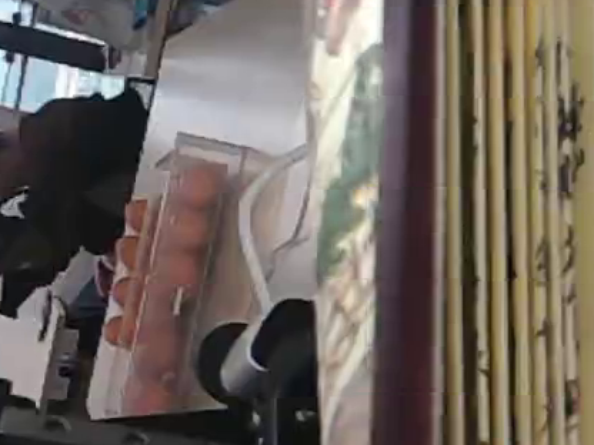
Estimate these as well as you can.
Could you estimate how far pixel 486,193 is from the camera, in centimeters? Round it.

15

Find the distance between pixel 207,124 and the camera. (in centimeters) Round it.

164

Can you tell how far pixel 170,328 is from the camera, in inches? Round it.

56

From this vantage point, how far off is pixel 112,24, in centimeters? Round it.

289

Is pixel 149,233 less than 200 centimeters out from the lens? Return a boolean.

true

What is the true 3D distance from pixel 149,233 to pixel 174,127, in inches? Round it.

19

